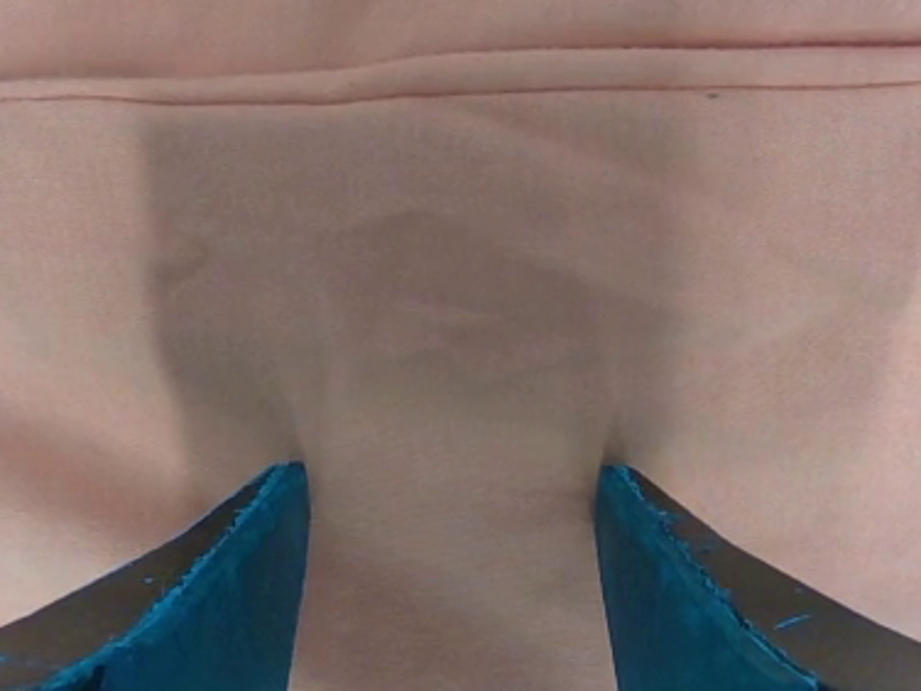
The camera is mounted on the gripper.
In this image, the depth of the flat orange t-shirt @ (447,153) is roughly 134 mm.
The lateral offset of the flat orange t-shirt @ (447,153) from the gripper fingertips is 2 mm right.
